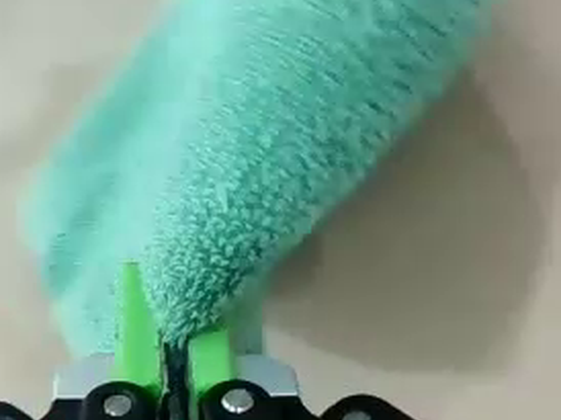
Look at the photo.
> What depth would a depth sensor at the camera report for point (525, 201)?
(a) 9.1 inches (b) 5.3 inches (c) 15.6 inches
(a) 9.1 inches
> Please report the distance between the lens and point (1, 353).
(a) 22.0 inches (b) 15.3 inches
(b) 15.3 inches
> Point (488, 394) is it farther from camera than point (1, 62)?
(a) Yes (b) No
(b) No
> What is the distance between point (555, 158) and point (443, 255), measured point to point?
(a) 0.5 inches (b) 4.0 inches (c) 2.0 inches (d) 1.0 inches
(c) 2.0 inches
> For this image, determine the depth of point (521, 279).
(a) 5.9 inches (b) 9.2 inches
(b) 9.2 inches
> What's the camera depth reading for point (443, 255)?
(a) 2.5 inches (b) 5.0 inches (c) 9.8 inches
(c) 9.8 inches
